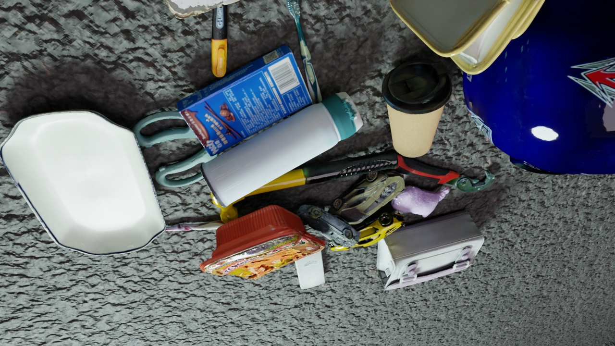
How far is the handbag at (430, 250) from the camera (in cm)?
92.9
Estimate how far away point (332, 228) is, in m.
0.761
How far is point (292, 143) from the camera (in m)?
0.565
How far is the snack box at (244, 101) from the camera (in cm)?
57.2
